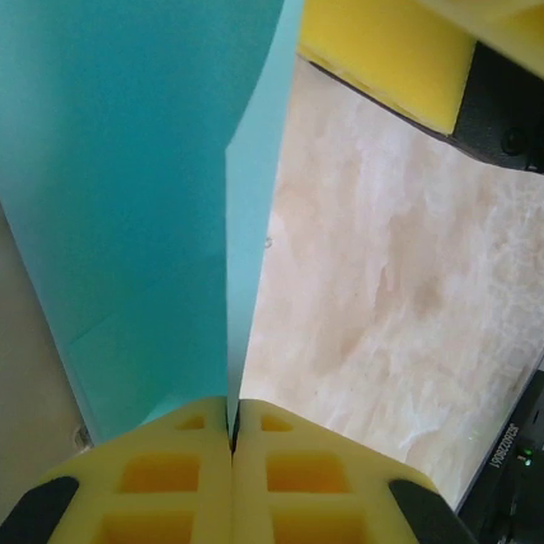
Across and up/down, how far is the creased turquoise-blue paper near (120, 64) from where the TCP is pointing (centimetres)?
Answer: left: 2, up: 6
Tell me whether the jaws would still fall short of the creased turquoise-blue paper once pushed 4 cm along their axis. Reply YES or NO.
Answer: NO
